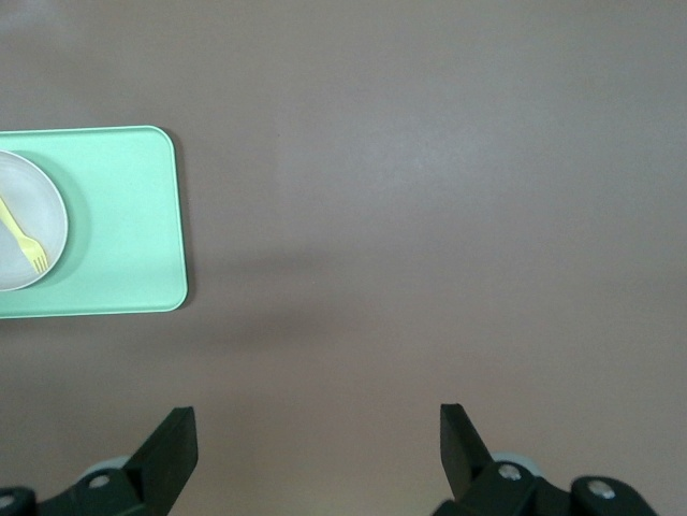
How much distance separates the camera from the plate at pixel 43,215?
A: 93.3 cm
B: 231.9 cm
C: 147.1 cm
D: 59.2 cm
D
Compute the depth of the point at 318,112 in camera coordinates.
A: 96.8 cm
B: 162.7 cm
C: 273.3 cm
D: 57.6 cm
D
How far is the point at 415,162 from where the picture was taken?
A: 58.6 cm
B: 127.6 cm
A
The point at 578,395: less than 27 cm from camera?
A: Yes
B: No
B
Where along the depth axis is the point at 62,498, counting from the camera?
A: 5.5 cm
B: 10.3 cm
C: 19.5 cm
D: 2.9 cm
B
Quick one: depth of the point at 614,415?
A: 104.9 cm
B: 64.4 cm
B
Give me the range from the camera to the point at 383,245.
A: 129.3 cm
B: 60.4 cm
B
